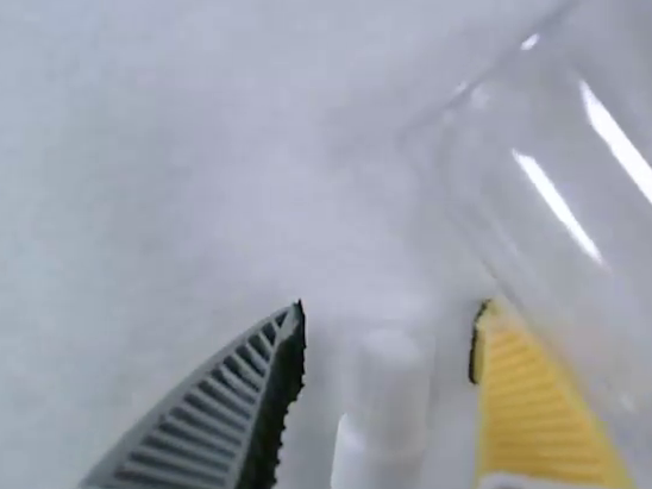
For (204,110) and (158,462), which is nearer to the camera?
(158,462)

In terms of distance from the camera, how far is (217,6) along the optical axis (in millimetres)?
122

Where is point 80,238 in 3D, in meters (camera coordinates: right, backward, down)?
(-0.068, -0.151, -0.002)

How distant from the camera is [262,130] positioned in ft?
0.42

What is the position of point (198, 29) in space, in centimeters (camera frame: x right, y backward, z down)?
(-2.9, -12.4, -5.0)

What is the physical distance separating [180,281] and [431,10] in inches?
3.65

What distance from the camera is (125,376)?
0.16 metres

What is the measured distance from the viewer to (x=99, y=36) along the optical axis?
13.0 cm

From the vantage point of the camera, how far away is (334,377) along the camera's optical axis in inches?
5.72

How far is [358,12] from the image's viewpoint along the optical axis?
115 millimetres

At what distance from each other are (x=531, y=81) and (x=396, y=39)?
0.097ft

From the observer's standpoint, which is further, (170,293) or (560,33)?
(170,293)

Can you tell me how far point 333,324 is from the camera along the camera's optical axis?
0.14 meters

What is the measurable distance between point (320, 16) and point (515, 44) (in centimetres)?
4.2

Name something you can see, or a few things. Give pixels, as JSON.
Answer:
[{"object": "clear bottle", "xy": [596, 182]}]

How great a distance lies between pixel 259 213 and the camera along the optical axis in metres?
0.14

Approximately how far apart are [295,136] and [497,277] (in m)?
0.06
